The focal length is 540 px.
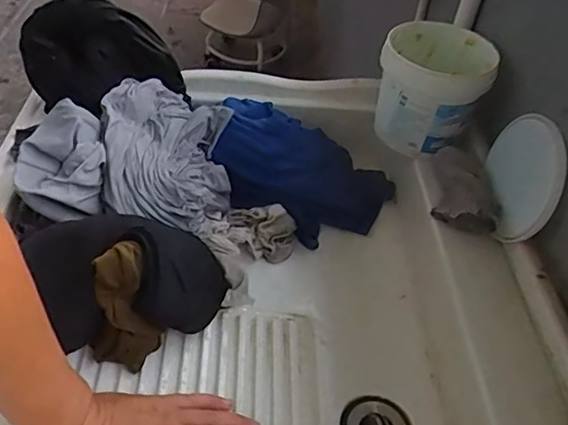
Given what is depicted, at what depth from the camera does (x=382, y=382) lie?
21.39 inches

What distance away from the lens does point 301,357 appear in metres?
0.539

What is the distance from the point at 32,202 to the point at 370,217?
370 millimetres

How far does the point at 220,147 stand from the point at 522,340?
1.223 ft

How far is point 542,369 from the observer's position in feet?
1.523

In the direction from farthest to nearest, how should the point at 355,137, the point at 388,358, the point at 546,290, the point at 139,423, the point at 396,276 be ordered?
the point at 355,137, the point at 396,276, the point at 388,358, the point at 546,290, the point at 139,423

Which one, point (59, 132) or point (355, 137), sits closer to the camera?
point (59, 132)

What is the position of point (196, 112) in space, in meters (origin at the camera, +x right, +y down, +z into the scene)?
(-0.102, -0.115, 0.628)

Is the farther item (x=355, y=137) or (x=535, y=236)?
(x=355, y=137)

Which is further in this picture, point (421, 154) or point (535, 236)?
point (421, 154)

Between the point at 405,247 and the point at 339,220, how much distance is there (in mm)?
84

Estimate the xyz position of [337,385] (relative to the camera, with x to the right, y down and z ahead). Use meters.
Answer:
(0.052, 0.168, 0.527)

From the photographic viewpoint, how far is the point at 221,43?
2.311 meters

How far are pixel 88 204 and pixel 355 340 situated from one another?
0.300m

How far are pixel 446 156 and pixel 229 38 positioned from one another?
184.2 cm

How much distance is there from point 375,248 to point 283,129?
180 mm

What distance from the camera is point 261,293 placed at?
0.577 metres

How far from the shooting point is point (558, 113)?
1.643ft

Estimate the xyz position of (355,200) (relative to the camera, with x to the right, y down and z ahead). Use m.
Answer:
(0.087, -0.015, 0.667)

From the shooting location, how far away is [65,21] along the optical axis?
2.008 ft

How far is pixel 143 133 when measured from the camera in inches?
23.03

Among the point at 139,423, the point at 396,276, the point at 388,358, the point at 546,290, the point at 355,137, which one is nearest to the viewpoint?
the point at 139,423

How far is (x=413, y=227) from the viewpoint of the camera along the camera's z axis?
0.637m
